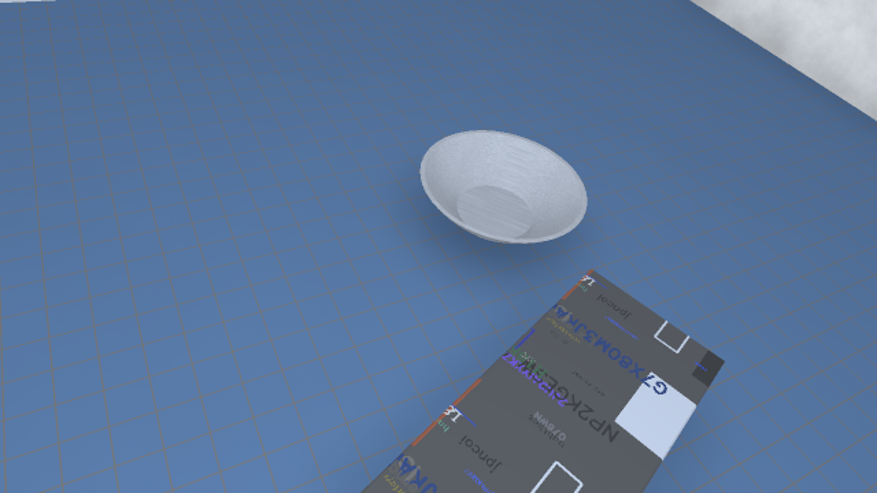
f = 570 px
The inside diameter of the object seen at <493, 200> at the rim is 10.6 cm.
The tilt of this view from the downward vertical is 44°.
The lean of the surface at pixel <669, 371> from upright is 90°.
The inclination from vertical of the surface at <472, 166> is 45°.
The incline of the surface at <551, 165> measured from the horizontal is 48°.
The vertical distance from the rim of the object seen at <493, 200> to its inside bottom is 2.7 cm.
